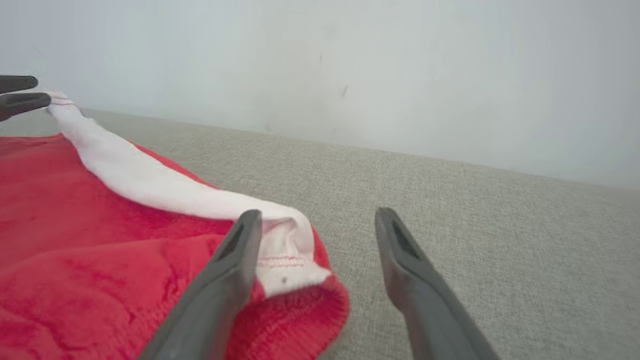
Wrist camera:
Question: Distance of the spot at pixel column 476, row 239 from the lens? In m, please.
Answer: 0.177 metres.

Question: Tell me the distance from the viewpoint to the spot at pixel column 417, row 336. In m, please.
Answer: 0.068 metres.

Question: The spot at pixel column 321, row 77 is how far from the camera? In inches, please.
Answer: 17.4 inches.

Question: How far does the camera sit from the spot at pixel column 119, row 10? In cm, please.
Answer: 50.2 centimetres.

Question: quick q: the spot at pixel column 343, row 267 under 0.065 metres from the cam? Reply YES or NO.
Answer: NO.

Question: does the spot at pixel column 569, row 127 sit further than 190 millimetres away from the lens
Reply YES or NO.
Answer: YES.

